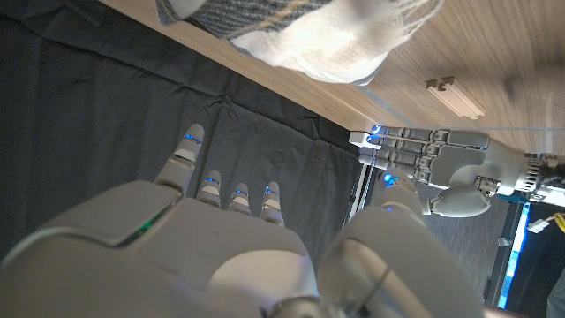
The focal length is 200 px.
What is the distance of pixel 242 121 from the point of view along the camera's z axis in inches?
26.34

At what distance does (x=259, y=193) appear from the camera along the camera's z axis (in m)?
0.773

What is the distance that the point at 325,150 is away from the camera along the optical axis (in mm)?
877

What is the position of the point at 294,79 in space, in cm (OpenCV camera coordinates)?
(3.9, -19.4, 48.9)

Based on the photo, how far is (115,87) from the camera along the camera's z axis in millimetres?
487

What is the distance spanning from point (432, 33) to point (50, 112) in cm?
73.9

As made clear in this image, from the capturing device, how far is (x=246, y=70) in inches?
20.15

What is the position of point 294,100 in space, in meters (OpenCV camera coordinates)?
(0.052, -0.192, 0.640)

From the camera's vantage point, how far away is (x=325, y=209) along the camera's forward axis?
3.187 feet

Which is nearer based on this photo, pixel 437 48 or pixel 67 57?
pixel 437 48

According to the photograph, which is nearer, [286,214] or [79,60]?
[79,60]

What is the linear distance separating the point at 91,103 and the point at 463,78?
765 mm

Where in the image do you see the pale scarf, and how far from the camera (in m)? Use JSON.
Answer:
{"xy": [308, 35], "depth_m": 0.140}

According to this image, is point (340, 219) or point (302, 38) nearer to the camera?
point (302, 38)

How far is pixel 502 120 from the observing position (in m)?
0.409

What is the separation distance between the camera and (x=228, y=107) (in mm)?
634

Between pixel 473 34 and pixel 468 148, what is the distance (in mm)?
141

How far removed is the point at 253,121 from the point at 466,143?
1.814ft
